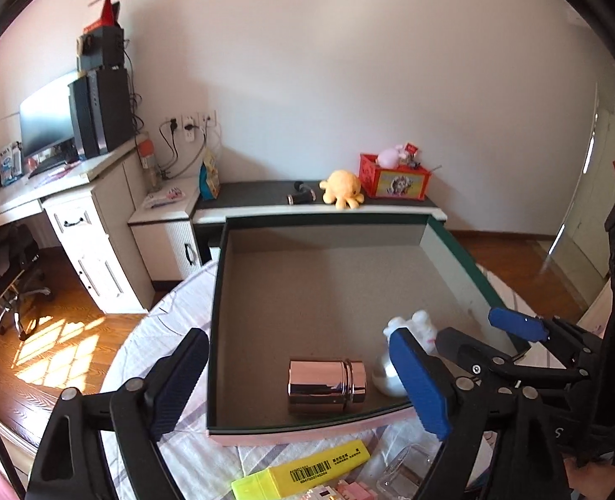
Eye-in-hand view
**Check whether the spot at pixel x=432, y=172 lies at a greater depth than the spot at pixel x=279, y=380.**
yep

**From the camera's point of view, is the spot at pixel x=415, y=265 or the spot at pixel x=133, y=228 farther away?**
the spot at pixel x=133, y=228

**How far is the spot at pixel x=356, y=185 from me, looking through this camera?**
107.6 centimeters

